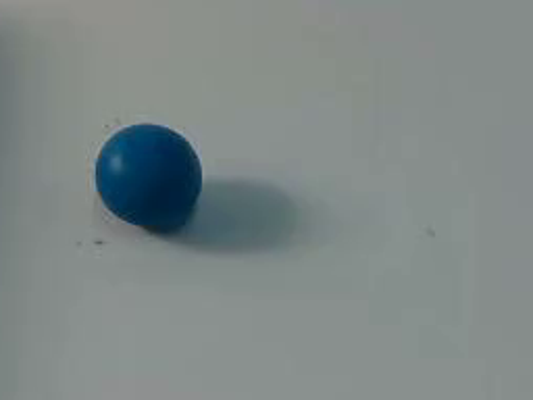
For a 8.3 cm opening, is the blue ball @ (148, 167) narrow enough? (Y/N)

Y

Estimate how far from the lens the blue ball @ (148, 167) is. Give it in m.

about 0.505 m

